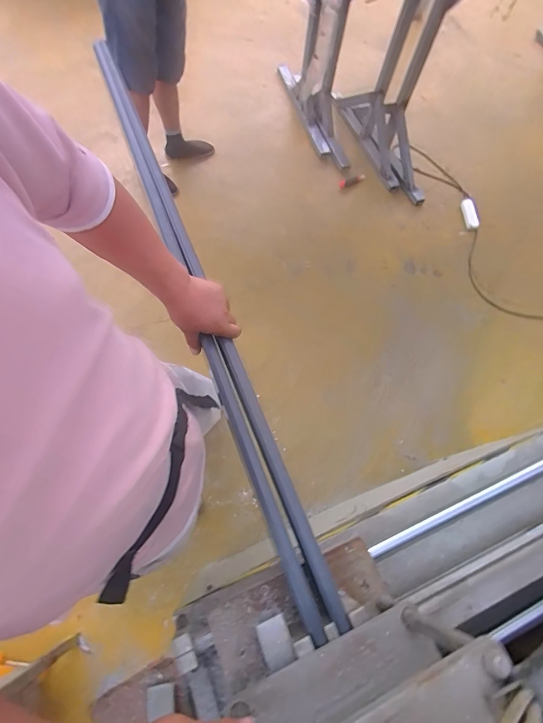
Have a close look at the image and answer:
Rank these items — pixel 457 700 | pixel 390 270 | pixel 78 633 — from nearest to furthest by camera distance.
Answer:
pixel 457 700 → pixel 78 633 → pixel 390 270

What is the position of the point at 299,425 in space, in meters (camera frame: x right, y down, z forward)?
(0.122, 0.285, 1.652)

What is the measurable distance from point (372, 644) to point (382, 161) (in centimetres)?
227.5

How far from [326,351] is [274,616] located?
1430 millimetres

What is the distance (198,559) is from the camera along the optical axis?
4.230 ft

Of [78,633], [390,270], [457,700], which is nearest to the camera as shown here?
[457,700]

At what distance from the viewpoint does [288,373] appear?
5.897 ft

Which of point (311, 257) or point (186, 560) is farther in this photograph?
point (311, 257)

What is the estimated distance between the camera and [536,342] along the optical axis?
1671 millimetres

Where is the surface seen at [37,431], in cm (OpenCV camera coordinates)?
(-16.6, 5.0, 26.5)

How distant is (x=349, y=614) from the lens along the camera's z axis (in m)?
0.484

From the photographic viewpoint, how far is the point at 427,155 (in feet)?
7.046

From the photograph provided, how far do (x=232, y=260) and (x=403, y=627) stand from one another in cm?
176.6

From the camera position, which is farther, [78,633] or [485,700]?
[78,633]

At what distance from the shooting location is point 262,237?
6.549ft

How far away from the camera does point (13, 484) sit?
0.250m

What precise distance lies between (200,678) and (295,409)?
1199mm

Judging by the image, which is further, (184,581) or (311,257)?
(311,257)

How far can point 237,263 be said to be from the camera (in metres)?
1.969

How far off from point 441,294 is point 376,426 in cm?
74.8

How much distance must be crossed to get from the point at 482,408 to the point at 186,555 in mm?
1309

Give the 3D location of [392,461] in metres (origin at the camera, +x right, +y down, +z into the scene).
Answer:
(0.486, 0.401, 1.497)

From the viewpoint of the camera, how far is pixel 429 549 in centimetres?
68.3
